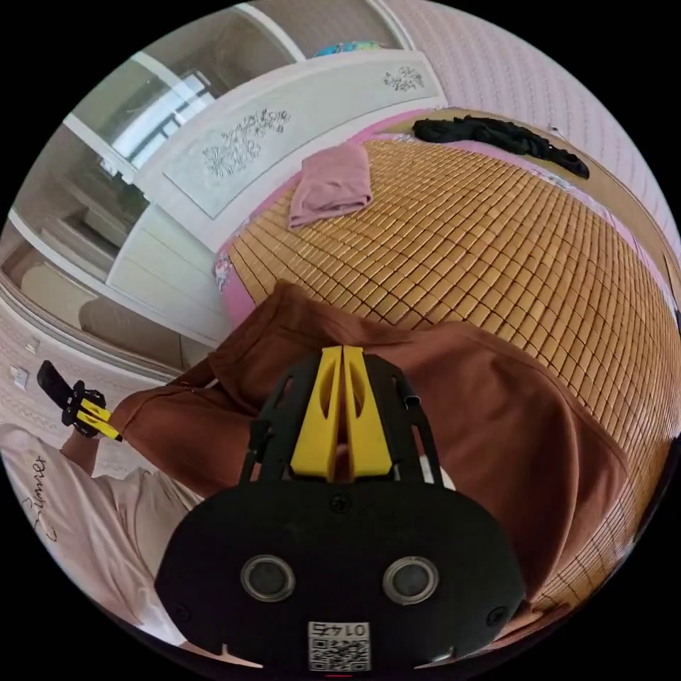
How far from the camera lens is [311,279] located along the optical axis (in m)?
0.381

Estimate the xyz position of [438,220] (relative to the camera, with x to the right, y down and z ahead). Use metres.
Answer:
(0.187, -0.245, 0.315)

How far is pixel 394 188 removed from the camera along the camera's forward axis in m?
0.396

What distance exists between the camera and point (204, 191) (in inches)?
20.35

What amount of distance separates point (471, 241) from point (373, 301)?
0.696 ft

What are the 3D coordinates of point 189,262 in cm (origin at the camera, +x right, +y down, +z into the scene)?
(-74.0, -41.2, 74.3)

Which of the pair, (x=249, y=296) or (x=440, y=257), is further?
(x=249, y=296)

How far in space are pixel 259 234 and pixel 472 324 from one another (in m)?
0.651

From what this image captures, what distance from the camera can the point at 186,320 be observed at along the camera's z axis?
0.933 m

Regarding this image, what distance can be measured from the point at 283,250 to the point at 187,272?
0.702 m

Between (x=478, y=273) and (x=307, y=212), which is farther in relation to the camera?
(x=307, y=212)

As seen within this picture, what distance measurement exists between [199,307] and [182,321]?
13.6cm

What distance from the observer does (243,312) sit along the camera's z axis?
0.456m

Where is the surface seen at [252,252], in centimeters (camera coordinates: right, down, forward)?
(-28.0, -29.4, 53.8)

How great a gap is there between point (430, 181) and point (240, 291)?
57.7 cm

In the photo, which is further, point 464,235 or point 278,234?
point 278,234

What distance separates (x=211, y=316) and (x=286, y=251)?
0.866 metres

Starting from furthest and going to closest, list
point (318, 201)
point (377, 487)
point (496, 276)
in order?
point (318, 201), point (496, 276), point (377, 487)

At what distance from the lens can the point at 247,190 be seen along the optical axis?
2.005ft

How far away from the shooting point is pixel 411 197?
14.24 inches

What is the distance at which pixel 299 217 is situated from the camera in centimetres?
46.2

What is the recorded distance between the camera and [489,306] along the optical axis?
23.6 centimetres

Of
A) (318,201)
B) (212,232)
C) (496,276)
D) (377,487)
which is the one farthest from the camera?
(212,232)
